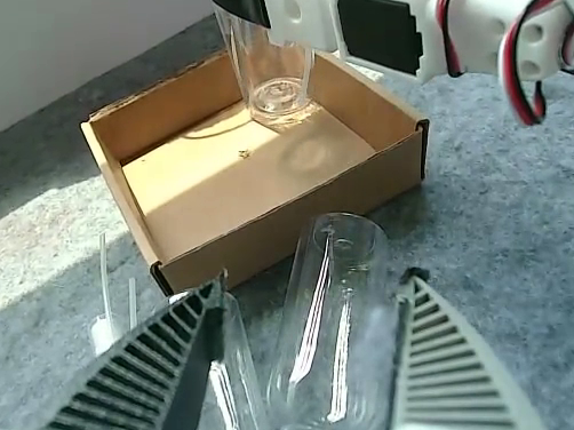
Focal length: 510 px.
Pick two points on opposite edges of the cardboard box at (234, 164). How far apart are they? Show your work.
True span ≈ 15.1 cm
Edges: (124, 219), (383, 90)
Apparent span = √((383 − 124)² + (219 − 90)²) = 289 px
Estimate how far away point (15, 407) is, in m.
0.251
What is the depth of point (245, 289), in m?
0.262
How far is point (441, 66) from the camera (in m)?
0.168
